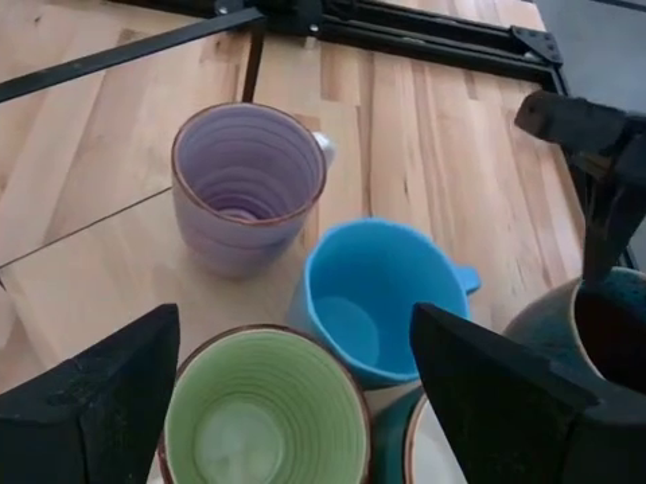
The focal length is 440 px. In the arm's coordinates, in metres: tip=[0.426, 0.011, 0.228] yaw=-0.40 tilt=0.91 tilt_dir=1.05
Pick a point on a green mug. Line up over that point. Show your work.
Green mug: at (263, 417)
Spot straight below the gripper: (230, 430)
Offset right in the image ≈ 0.022 m
Offset up in the image ≈ 0.008 m
Image right, in the arm's axes = (cos(yaw), sin(yaw)) = (cos(-0.40), sin(-0.40)) = (0.921, -0.389)
Image up, in the arm's axes = (-sin(yaw), cos(yaw)) = (0.389, 0.921)
Move = offset right × image right + offset up × image up = 0.022 × (0.921, -0.389) + 0.008 × (0.389, 0.921) = (0.023, -0.001) m
Goal = tip + move = (0.426, 0.011) + (0.023, -0.001) = (0.449, 0.010) m
Distance to move = √(0.023² + (-0.001)²) = 0.023 m
Already lined up (within 0.02 m)? 0.023 ≥ 0.02, so no
